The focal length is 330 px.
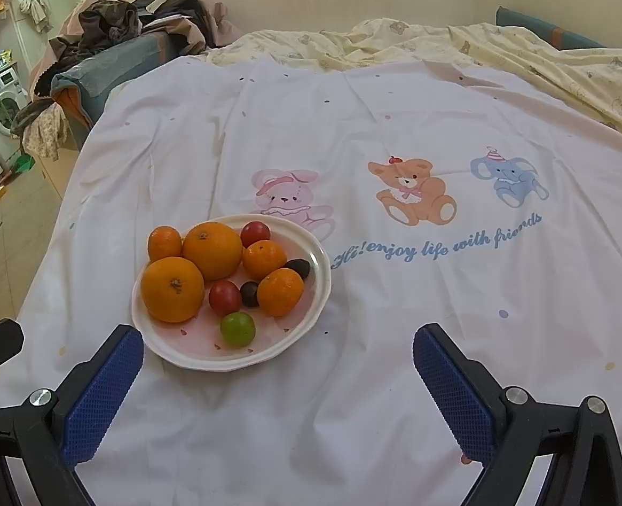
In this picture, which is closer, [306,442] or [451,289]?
[306,442]

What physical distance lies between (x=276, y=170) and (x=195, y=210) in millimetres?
131

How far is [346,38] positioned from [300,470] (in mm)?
1149

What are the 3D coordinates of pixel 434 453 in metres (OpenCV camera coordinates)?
(0.091, 0.144, 0.193)

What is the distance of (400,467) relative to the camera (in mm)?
187

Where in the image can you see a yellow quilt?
(584,65)

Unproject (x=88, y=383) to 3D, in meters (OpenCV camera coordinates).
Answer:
(-0.059, 0.037, 0.069)

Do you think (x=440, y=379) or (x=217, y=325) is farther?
(x=217, y=325)

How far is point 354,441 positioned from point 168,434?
144 mm

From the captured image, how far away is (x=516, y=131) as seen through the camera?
502mm

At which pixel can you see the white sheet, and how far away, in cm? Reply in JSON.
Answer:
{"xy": [398, 359], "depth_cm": 25.8}

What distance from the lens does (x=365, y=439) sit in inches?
8.04

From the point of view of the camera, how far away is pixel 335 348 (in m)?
0.27

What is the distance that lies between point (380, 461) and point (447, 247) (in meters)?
0.23

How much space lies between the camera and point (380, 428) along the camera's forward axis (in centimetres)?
21.1

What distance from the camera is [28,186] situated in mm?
1527

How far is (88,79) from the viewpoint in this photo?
424 millimetres

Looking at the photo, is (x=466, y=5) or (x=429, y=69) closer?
(x=429, y=69)

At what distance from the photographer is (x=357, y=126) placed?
0.52 metres

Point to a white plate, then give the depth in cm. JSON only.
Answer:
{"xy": [315, 263], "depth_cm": 32.3}
